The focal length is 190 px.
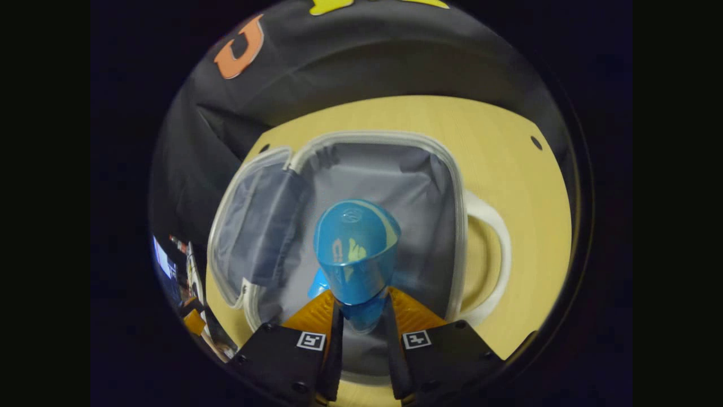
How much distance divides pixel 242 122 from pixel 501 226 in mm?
676

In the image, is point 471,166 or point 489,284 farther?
point 471,166

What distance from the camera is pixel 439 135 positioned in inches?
12.04

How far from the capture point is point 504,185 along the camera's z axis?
0.708ft

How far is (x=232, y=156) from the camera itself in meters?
0.479

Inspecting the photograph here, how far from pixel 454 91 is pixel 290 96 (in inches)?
18.75

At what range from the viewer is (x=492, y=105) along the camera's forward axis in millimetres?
309

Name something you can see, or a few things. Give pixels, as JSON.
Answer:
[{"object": "open suitcase", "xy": [451, 169]}]

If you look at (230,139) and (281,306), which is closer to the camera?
(281,306)

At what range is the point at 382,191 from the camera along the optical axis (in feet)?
0.820

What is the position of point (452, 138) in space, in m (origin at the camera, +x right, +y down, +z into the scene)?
(0.174, -0.153, 0.293)

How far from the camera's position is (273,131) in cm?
48.1

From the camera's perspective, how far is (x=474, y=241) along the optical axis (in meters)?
0.197

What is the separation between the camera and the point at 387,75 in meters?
0.345

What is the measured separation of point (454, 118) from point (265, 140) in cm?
54.8

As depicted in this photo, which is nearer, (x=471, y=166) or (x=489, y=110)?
(x=471, y=166)

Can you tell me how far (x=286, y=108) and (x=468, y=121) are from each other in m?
0.512

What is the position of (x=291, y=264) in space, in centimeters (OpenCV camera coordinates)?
(-12.4, 11.1, 26.7)
